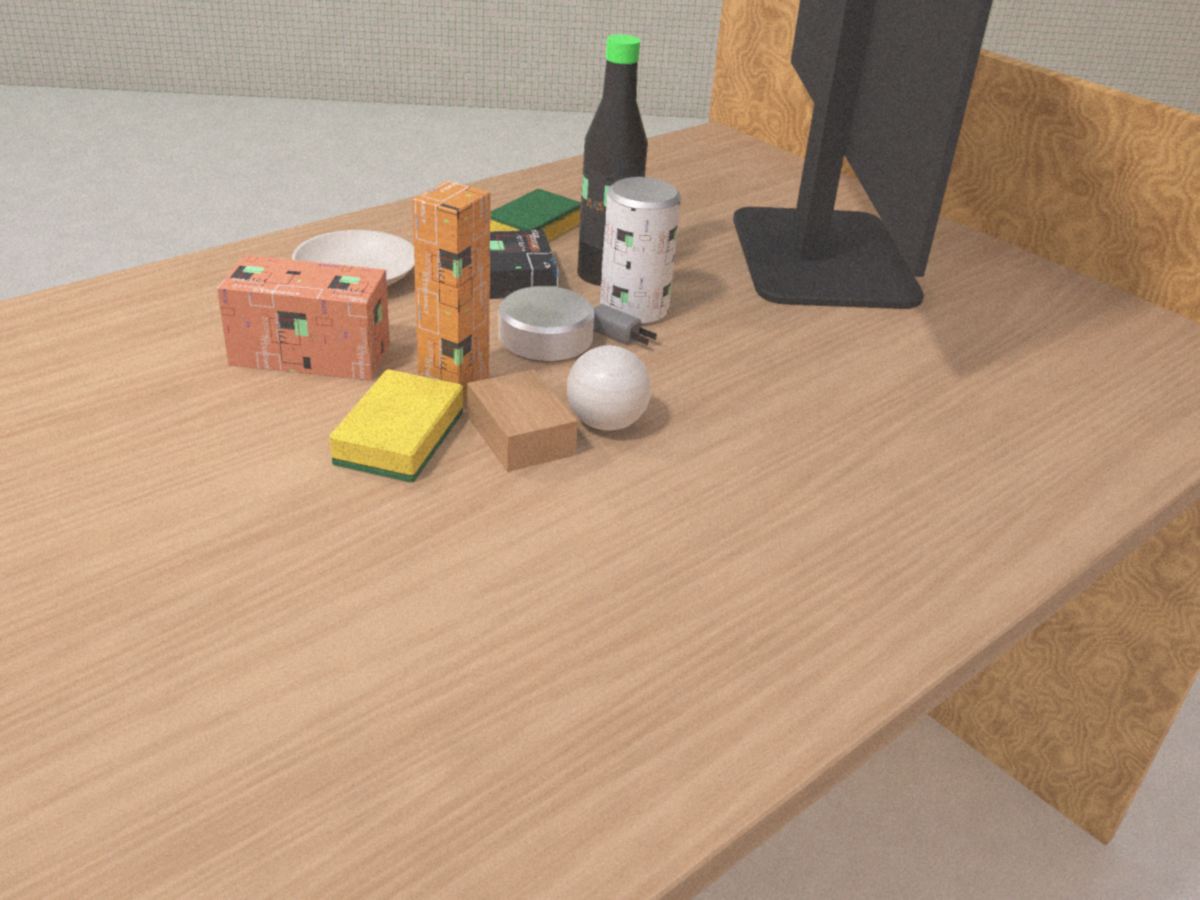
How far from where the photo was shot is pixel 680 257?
119.1 cm

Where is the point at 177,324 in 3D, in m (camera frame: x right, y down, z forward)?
(-0.376, -0.112, 1.013)

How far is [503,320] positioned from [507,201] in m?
0.332

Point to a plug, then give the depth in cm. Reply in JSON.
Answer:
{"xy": [620, 326], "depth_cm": 102.4}

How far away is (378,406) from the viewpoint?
87.7 cm

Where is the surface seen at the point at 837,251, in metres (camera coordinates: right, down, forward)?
(0.251, -0.210, 1.203)

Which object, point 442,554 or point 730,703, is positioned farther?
point 442,554

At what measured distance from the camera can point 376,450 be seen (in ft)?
2.744

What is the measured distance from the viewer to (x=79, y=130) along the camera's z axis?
3.242 m

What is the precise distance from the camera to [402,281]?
1.107 metres

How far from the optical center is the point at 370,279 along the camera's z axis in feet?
3.112

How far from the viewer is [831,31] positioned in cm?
108.2

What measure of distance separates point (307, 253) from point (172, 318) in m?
0.150

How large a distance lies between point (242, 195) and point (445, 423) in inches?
90.59

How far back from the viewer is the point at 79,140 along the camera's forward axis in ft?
10.437

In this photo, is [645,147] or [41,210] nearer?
[645,147]

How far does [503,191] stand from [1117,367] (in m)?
0.677

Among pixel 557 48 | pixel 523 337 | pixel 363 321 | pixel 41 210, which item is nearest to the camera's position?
pixel 363 321
